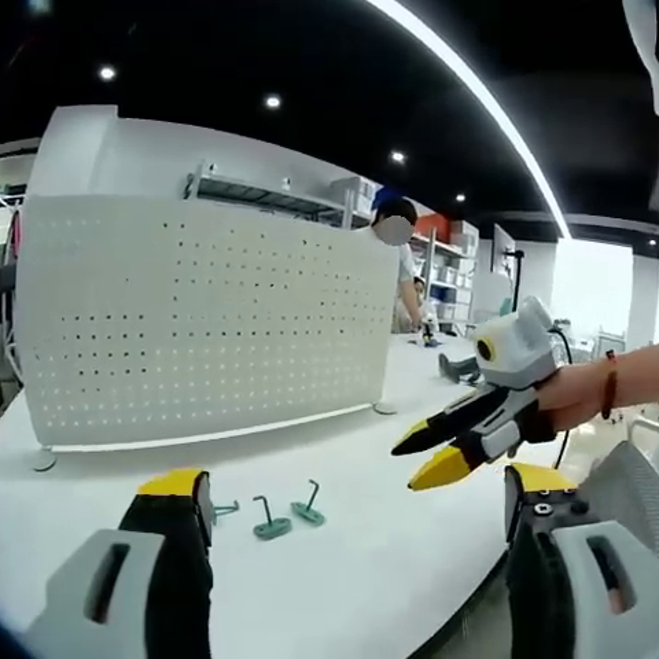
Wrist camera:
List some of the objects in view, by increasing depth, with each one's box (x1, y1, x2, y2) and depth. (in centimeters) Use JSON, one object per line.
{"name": "green metal hook", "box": [253, 496, 291, 541], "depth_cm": 25.9}
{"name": "green metal hook", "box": [291, 479, 325, 527], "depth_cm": 29.9}
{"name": "white pegboard", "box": [15, 195, 397, 448], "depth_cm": 32.4}
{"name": "white storage box", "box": [330, 177, 379, 216], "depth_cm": 298.7}
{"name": "white storage box", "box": [438, 303, 456, 320], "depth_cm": 437.6}
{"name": "white storage box", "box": [450, 221, 479, 258], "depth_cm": 480.3}

